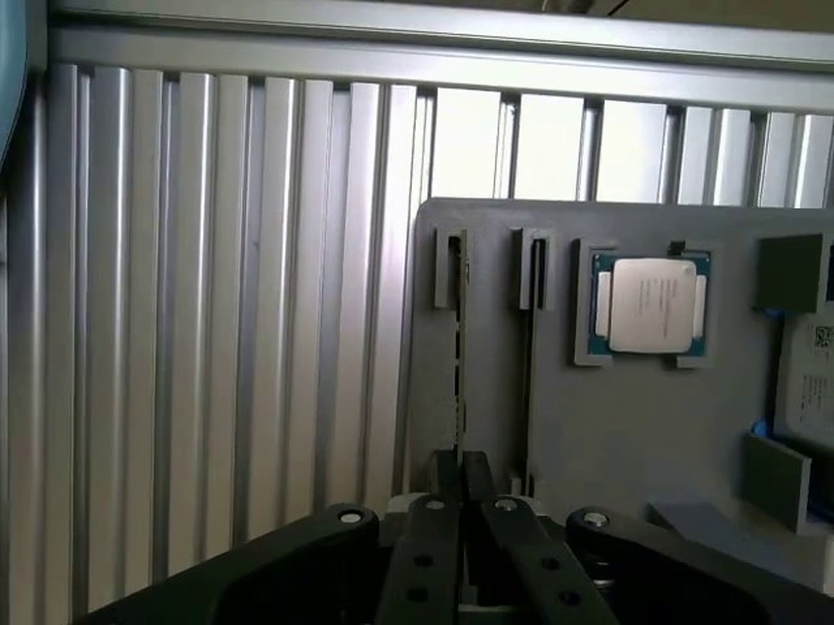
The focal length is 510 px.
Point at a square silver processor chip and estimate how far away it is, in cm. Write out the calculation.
Pixel: (653, 289)
Opposite edges: (650, 351), (655, 258)
Span in pixels = sqrt((655 - 650)**2 + (351 - 258)**2) = 93 px
Physical span ~ 4.2 cm
Depth = focal length * physical span / span in pixels = 510 * 4.2 / 93 = 23.0 cm
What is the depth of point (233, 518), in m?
0.253
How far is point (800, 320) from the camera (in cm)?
22.4
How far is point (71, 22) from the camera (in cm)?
23.5
